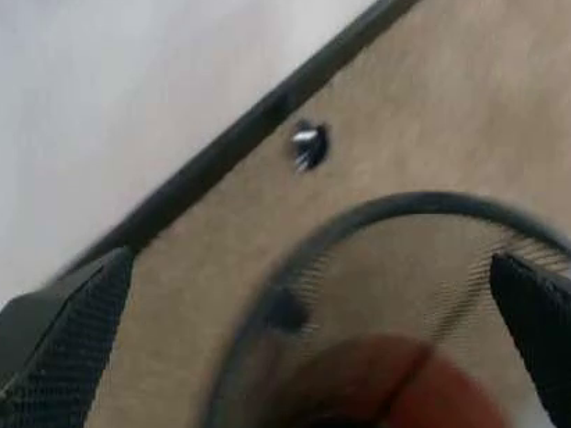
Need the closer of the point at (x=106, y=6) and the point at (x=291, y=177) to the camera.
the point at (x=106, y=6)

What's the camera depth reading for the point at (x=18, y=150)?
approx. 310 mm

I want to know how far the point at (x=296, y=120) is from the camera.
approx. 574 mm

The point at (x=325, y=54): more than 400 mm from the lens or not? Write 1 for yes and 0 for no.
1

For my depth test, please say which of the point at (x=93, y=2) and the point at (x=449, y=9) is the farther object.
the point at (x=449, y=9)

